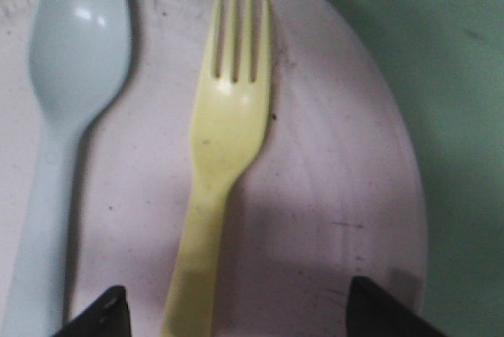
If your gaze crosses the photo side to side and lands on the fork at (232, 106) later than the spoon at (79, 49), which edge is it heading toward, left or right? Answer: right
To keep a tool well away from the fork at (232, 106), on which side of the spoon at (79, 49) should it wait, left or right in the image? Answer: left
